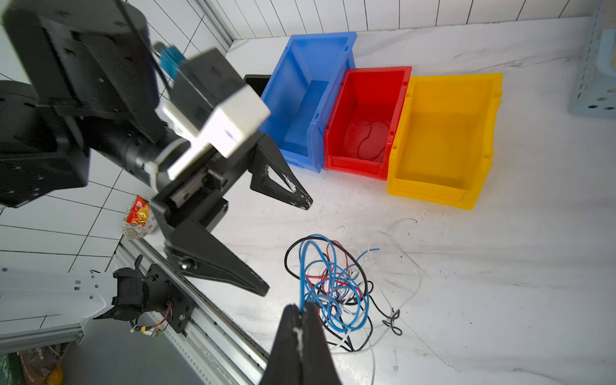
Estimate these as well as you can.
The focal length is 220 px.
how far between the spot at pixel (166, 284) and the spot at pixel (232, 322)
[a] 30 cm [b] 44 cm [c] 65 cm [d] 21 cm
d
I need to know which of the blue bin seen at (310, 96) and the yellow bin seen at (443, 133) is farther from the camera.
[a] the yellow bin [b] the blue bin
b
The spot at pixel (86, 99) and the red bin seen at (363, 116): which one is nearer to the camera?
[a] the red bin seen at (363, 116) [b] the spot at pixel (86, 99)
b
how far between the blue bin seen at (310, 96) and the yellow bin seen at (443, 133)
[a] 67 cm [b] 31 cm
b
